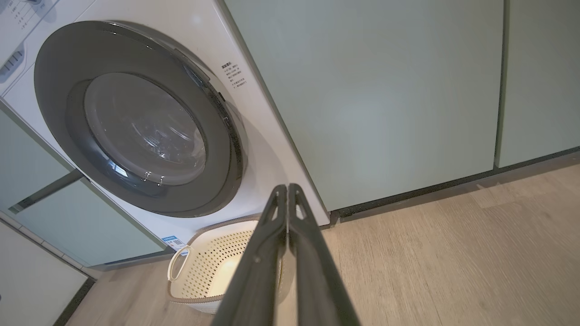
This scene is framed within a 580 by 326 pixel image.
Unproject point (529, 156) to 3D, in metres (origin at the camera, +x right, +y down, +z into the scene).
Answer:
(0.556, -0.012, 0.483)

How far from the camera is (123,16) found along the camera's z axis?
369 millimetres

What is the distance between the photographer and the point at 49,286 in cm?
92.1

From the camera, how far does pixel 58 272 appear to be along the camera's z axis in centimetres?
96.4

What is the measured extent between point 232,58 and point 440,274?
23.64 inches

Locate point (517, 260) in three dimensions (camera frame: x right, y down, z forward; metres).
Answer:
(0.458, 0.196, 0.417)

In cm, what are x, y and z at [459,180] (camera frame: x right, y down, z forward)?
(42.5, 4.6, 54.0)

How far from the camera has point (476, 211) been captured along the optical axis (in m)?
0.533

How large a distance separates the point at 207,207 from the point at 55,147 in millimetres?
444

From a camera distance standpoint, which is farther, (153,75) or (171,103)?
(171,103)

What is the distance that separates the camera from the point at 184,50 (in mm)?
393

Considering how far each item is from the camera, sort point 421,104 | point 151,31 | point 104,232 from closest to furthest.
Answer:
point 151,31 < point 421,104 < point 104,232

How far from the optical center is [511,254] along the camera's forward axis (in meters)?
0.430

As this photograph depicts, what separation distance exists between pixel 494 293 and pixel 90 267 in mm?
1525

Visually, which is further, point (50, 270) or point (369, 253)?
point (50, 270)

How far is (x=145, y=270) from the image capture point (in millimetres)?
942

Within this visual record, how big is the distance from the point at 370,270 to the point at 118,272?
115.9 centimetres

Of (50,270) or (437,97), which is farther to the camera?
(50,270)

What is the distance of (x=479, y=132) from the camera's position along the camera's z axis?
0.457 metres

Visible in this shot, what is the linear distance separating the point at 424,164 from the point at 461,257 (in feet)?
0.704

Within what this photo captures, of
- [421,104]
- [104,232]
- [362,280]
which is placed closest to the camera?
[421,104]

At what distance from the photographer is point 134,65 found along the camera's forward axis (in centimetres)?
39.6

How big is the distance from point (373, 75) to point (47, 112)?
707 mm
